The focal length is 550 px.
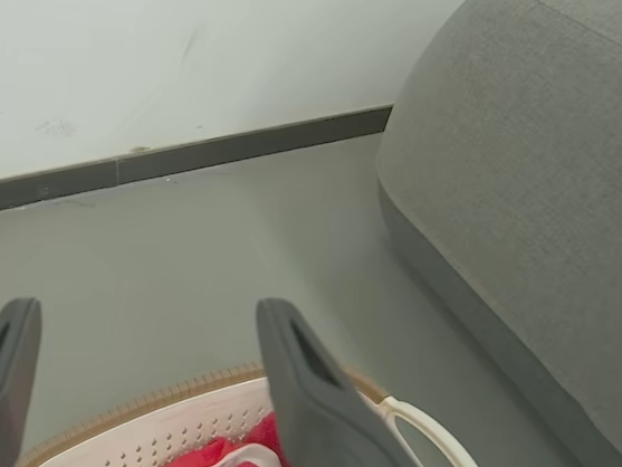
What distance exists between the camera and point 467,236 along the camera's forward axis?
0.569 m

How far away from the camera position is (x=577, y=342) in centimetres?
48.6

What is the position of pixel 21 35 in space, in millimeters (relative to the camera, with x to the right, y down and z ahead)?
(-319, -228, 564)

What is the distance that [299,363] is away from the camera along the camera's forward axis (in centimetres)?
8.6

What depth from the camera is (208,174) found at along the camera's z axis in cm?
81.9

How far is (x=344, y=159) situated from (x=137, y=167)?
329 mm

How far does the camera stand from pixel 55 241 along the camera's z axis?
2.166ft

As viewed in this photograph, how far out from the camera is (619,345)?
458mm

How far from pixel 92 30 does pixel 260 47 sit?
0.229 metres

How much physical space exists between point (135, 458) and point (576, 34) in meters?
0.469

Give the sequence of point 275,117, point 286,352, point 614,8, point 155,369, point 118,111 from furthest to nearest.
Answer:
point 275,117 → point 118,111 → point 155,369 → point 614,8 → point 286,352

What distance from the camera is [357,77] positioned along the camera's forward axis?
86.9cm

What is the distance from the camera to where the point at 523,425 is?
616mm

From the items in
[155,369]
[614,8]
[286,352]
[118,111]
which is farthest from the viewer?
[118,111]

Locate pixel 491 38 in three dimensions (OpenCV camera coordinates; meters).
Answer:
(0.148, -0.165, 0.527)

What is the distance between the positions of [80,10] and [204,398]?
462 millimetres

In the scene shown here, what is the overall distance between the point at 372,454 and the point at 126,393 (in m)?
0.519

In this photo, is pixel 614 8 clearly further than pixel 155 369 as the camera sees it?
No

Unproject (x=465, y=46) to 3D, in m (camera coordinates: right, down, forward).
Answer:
(0.132, -0.166, 0.547)

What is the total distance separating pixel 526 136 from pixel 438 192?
110 mm

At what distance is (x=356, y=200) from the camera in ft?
2.750

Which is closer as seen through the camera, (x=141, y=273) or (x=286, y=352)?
(x=286, y=352)

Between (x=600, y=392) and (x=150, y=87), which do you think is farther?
(x=150, y=87)
